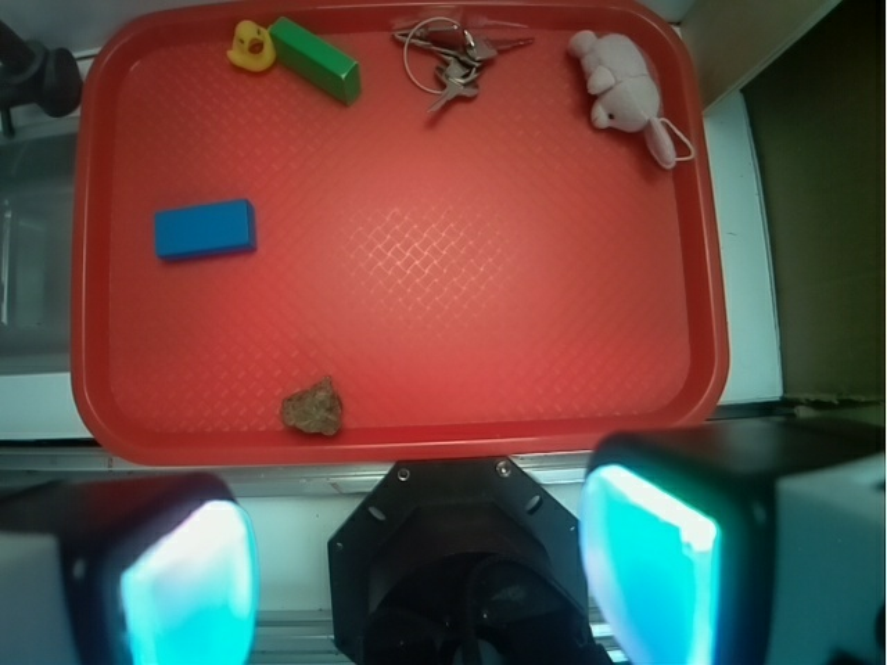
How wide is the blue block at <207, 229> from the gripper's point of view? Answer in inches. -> 1.3 inches
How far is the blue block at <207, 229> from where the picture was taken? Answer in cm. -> 28.9 centimeters
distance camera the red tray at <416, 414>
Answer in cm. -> 28.8 centimeters
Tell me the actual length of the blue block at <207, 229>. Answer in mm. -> 66 millimeters
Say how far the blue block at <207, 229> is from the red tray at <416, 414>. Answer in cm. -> 17.9 centimeters
